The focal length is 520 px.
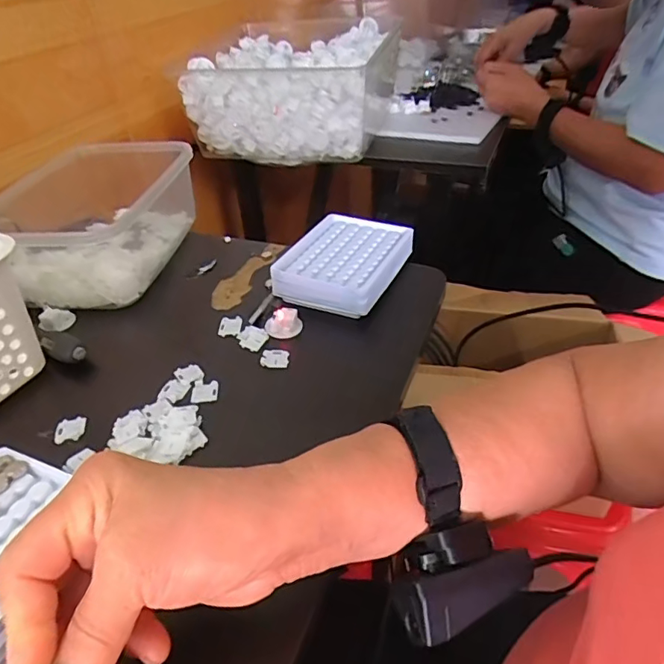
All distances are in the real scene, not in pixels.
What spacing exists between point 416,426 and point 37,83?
0.705 meters

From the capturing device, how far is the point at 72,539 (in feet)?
0.684

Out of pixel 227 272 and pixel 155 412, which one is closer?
pixel 155 412

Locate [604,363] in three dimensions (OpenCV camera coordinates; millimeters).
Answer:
(168, 20, 319)

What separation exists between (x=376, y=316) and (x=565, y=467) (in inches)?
9.14

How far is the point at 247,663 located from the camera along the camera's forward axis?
0.275m

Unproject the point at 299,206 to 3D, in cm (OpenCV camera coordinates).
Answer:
(-8.4, -32.6, 133.9)

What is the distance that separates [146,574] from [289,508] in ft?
0.196

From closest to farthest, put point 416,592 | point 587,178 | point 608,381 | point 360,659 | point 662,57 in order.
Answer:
point 416,592, point 608,381, point 360,659, point 662,57, point 587,178

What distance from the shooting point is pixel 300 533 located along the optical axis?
219 millimetres

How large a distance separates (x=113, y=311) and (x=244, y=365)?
0.565ft

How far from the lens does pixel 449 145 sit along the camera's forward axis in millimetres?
832

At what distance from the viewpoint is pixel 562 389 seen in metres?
0.314

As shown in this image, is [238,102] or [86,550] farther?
[238,102]

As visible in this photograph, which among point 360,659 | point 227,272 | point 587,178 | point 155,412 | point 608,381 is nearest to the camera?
point 608,381

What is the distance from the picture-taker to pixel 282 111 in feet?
2.365

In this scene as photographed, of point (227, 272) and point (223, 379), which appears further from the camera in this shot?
point (227, 272)

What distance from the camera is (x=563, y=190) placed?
0.913 m

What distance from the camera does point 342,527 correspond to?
0.238 m

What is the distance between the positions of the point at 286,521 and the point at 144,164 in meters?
0.673

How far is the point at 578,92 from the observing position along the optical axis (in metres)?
1.855

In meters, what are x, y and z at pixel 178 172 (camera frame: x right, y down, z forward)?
(-0.182, -0.189, 0.615)

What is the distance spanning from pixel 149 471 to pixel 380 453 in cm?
10.8
